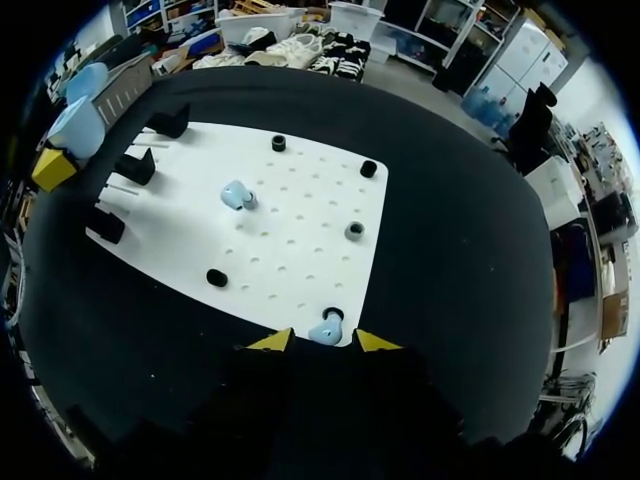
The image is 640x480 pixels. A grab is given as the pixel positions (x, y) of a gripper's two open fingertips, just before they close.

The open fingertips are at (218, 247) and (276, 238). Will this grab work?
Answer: No

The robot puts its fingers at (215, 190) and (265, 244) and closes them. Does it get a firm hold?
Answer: Yes

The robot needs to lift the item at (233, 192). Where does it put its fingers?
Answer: [[216, 213], [270, 201]]

